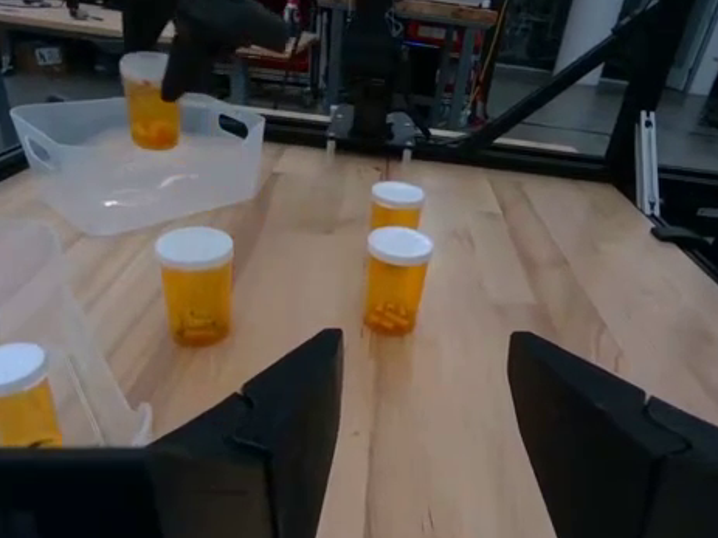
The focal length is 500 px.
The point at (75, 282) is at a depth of 378 mm.
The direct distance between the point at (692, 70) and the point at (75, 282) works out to 5182 mm.
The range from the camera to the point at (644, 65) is 637 mm.
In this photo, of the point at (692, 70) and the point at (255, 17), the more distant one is the point at (692, 70).
